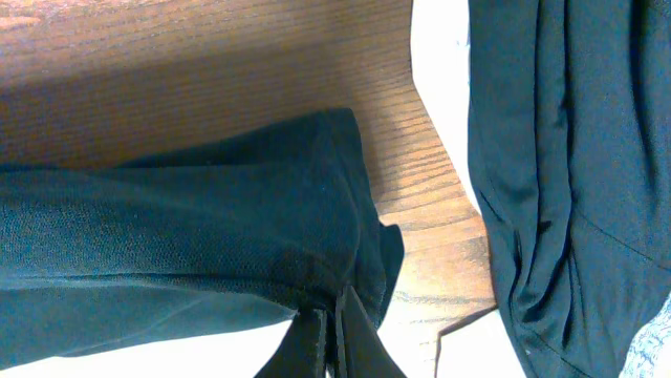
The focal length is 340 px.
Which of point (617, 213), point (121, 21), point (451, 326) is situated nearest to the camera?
point (121, 21)

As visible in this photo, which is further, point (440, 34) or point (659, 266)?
point (659, 266)

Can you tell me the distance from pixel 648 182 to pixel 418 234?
0.14 m

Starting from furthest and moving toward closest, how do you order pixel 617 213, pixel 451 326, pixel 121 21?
pixel 451 326 > pixel 617 213 > pixel 121 21

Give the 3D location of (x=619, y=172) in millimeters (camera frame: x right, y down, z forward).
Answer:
(177, -9, 208)

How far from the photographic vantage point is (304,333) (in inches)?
2.63

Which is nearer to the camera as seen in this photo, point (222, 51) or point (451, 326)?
point (222, 51)

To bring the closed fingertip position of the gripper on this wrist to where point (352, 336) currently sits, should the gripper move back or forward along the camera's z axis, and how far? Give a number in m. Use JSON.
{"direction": "back", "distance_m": 0.030}

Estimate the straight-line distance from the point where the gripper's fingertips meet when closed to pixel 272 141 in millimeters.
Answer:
129

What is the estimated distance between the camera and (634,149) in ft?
0.67

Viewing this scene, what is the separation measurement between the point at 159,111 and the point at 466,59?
188 mm

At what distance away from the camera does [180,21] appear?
0.632 ft

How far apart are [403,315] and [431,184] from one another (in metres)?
0.10

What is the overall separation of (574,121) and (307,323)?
0.21 m

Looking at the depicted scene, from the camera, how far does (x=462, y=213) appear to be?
9.31 inches

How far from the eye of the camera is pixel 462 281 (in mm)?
248

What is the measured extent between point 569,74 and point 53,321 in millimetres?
343

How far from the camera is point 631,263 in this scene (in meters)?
0.22

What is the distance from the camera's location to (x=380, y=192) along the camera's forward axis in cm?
22.7

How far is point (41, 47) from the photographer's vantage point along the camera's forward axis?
0.618 feet

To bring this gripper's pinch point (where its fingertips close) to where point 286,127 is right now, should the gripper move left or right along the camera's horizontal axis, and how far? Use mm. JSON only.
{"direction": "left", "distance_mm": 27}

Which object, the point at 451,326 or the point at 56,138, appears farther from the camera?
the point at 451,326

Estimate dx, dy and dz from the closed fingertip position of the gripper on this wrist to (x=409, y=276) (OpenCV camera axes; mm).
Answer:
(55, 29, 148)

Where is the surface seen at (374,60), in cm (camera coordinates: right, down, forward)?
(2.6, -7.8, 20.8)

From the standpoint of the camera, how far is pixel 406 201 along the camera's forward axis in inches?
9.07

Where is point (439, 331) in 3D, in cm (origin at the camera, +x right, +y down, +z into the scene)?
(8.1, 10.8, 25.5)

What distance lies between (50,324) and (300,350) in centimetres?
22.5
